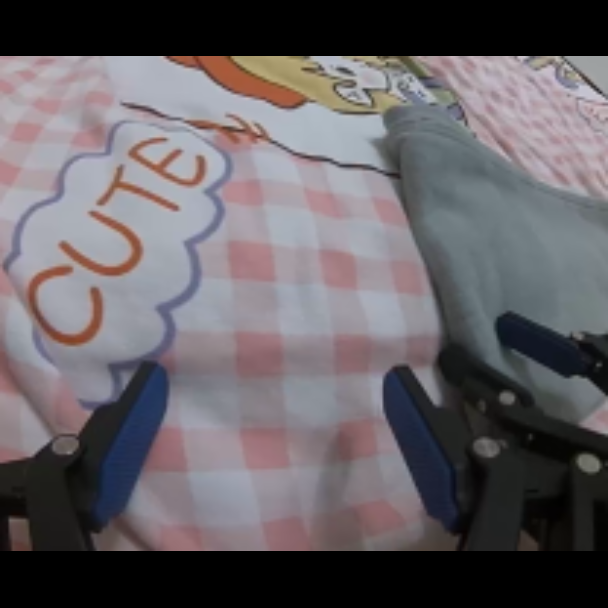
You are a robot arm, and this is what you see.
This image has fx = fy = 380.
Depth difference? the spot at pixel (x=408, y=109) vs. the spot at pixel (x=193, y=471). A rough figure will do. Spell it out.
three inches
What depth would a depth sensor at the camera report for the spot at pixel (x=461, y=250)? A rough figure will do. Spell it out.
seven inches
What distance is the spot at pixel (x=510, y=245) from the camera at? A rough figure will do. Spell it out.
eight inches
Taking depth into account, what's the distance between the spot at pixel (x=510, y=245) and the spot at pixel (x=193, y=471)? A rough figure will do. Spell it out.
eight inches
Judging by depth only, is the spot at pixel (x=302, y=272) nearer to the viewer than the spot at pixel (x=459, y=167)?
yes
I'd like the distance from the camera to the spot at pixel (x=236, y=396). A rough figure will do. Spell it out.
five inches
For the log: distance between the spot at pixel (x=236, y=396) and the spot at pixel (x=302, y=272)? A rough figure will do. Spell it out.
two inches
